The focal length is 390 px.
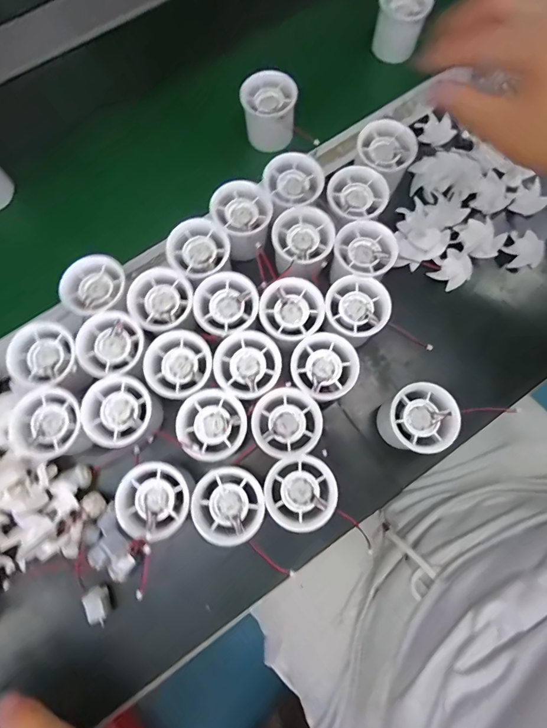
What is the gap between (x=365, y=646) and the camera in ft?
1.313

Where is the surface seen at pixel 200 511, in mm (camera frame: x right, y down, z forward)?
(-58, 116, 311)

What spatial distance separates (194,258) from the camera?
14.26 inches

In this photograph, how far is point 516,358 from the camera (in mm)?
597

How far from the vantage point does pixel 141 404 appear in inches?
13.16

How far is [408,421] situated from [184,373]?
0.194 meters

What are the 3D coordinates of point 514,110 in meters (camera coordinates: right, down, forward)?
(0.157, -0.166, 0.257)

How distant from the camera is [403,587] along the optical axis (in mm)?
394

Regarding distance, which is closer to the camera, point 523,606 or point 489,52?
point 489,52

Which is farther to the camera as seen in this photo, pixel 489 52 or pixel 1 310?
pixel 1 310

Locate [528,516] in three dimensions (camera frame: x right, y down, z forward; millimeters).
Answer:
(246, 147, 380)

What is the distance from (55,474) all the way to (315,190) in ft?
1.152

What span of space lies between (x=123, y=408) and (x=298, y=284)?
185mm

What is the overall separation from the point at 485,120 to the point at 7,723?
527 millimetres

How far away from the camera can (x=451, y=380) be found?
0.671 metres

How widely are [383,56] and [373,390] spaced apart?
1.325ft

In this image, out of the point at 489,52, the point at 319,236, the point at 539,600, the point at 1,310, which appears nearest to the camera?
the point at 489,52

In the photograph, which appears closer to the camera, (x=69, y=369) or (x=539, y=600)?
(x=539, y=600)

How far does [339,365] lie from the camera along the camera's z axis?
0.341 meters

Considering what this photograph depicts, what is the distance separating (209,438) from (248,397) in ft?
0.156

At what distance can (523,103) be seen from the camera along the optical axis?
0.824 feet

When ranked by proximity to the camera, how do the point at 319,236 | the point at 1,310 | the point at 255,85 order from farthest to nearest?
the point at 1,310, the point at 255,85, the point at 319,236

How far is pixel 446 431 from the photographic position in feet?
1.077
